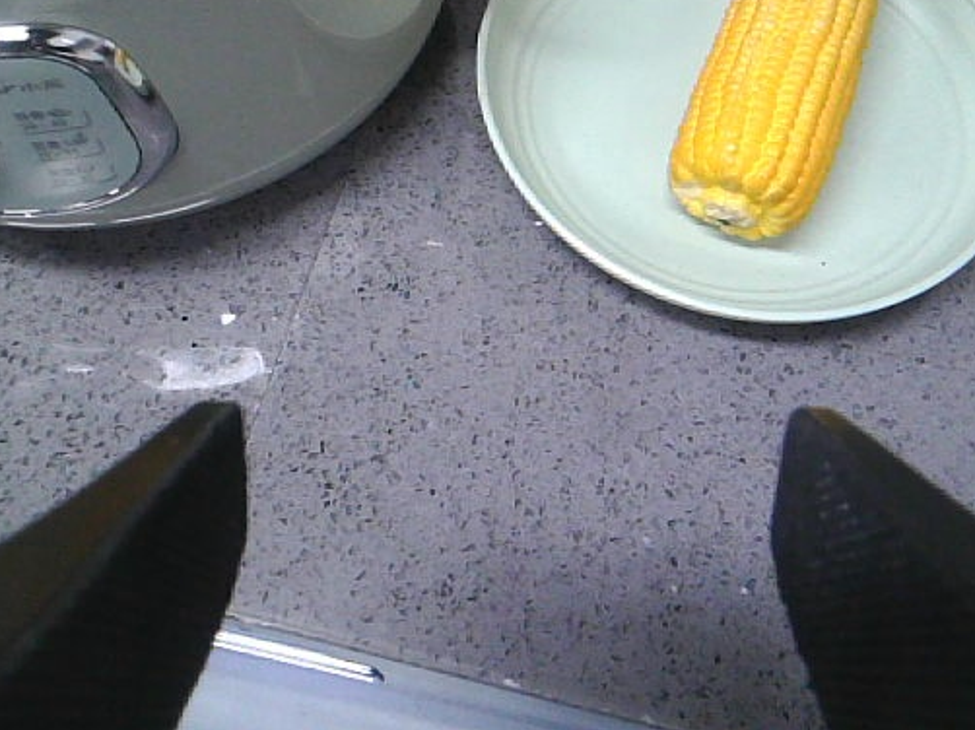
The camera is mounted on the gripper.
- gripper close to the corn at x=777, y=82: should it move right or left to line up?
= right
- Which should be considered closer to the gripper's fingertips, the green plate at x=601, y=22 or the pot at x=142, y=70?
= pot
